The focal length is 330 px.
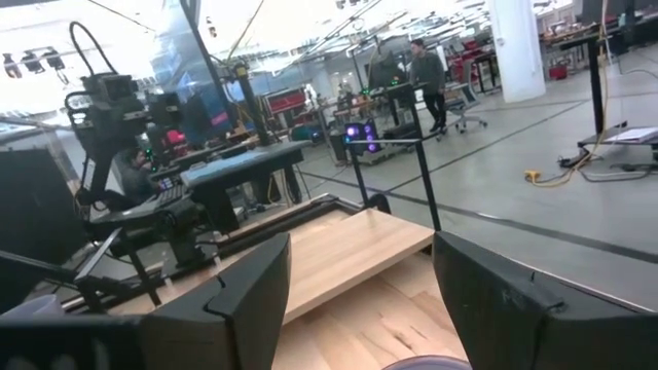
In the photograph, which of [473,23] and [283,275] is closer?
[283,275]

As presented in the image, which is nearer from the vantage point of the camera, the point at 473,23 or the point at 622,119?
the point at 622,119

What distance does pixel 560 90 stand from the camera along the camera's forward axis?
16.149 ft

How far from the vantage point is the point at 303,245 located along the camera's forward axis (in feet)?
1.879

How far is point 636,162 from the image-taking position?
2440mm

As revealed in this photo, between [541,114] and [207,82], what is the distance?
4656mm

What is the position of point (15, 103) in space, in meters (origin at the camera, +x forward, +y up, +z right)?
(3.857, 0.970, -3.666)

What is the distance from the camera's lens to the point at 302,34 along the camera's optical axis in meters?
4.626

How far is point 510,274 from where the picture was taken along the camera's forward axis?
0.073 metres

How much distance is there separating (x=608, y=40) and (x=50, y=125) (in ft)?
18.361

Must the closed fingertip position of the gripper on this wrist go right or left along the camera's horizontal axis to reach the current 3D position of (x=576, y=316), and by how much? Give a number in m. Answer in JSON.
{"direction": "right", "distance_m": 0.031}

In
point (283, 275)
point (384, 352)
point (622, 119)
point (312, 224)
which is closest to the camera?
point (283, 275)

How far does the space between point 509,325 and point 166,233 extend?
2.486 ft

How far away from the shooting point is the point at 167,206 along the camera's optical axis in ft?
2.290

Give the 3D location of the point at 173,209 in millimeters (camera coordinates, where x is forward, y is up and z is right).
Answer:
(698, -48, -329)

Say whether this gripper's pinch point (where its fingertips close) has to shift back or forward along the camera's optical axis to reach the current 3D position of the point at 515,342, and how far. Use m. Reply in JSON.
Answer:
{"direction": "back", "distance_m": 0.043}

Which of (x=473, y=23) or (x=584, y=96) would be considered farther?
(x=473, y=23)

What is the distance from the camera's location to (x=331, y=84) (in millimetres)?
4904

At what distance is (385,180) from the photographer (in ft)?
12.522

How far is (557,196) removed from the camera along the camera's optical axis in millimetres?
2340

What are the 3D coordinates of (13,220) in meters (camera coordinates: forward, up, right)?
(3.228, -0.334, -3.090)

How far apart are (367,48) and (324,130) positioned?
4.499 ft

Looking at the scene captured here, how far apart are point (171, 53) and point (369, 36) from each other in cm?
410.7

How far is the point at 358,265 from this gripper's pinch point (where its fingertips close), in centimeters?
35.3

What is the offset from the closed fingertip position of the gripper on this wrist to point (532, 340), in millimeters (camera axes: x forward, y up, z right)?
(-47, -10, 27)

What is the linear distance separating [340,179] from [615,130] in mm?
2768

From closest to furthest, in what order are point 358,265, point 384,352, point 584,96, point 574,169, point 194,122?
1. point 384,352
2. point 358,265
3. point 194,122
4. point 574,169
5. point 584,96
